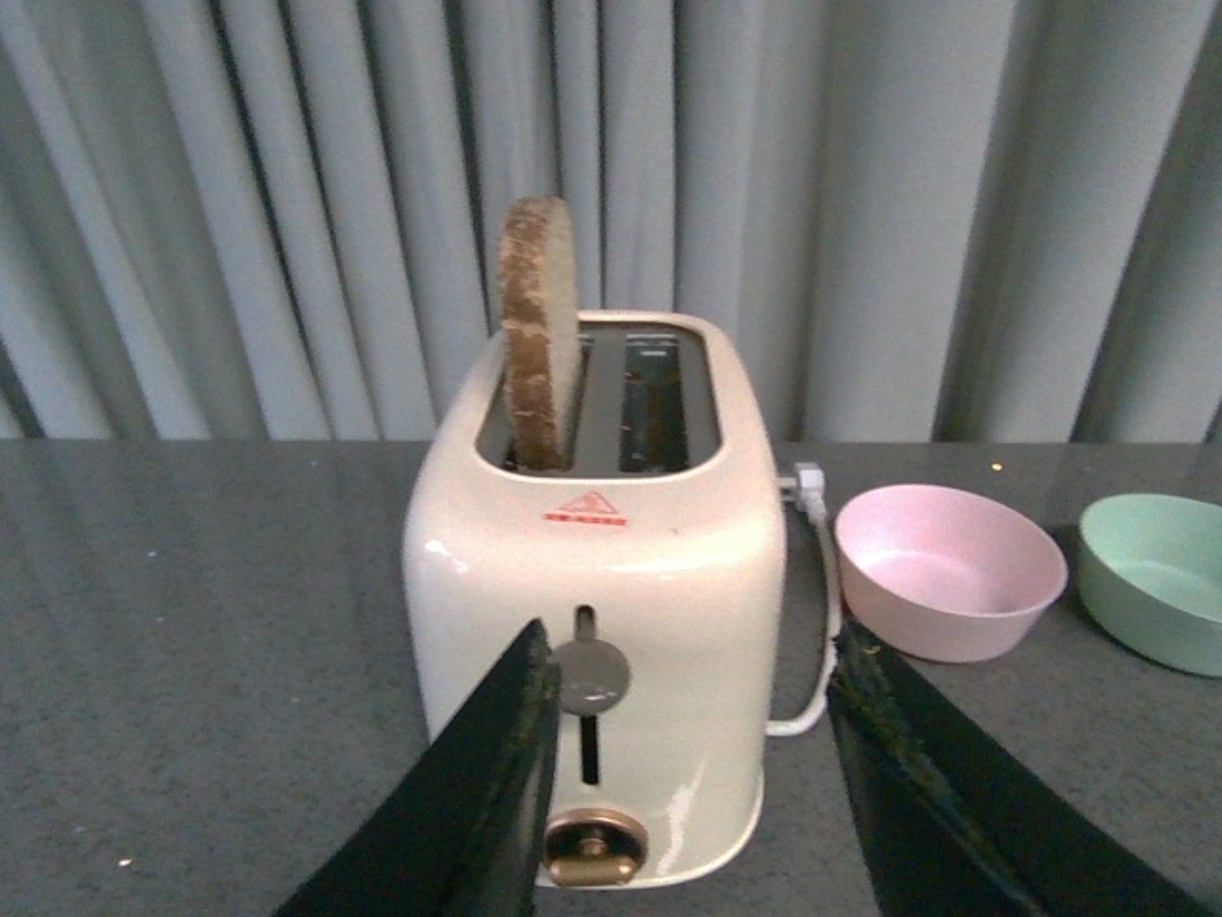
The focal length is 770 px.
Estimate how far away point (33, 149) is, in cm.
51.7
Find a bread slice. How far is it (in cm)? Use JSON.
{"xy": [537, 239], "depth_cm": 27.2}
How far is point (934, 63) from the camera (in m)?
0.46
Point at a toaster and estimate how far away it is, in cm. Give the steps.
Location: (642, 549)
Edge pixels: (407, 599), (779, 599)
Size in the image = 779 - 407 = 372 px
True size: about 11.7 cm
Depth = focal length * true size / size in the image = 770 * 11.7 / 372 = 24.2 cm
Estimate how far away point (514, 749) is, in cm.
7.5
